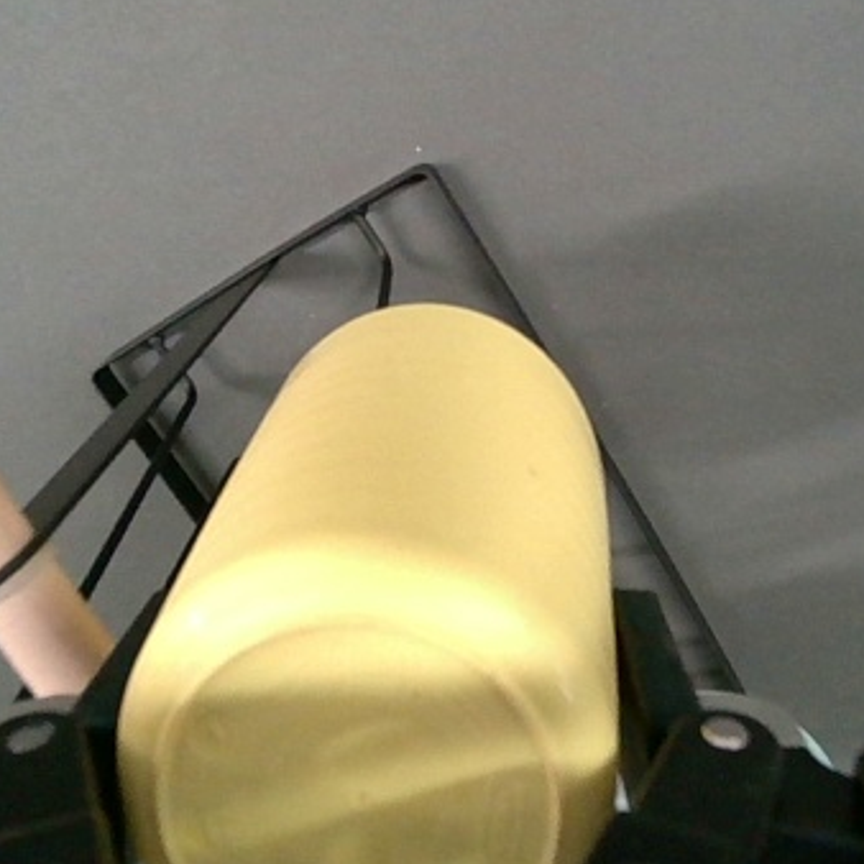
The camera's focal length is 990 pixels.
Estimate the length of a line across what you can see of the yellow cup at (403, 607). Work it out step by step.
Actual size ≈ 5.6 cm
Opposite edges: (162, 607), (612, 607)
Apparent size = 612 - 162 = 450 px
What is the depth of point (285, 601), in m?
0.11
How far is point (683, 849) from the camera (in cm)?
8.8
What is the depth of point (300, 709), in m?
0.11
